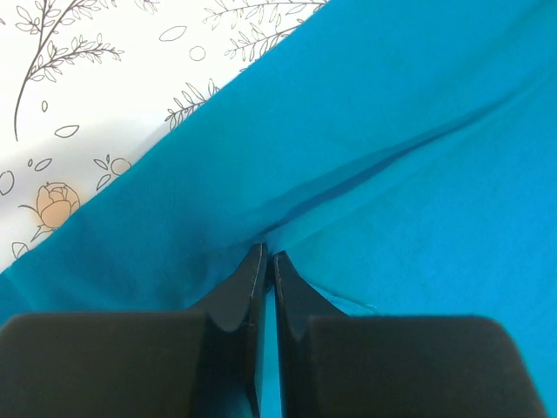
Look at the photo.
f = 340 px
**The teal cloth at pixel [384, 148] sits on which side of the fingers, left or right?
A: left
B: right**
B

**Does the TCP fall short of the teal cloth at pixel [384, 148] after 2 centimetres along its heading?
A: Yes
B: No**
A

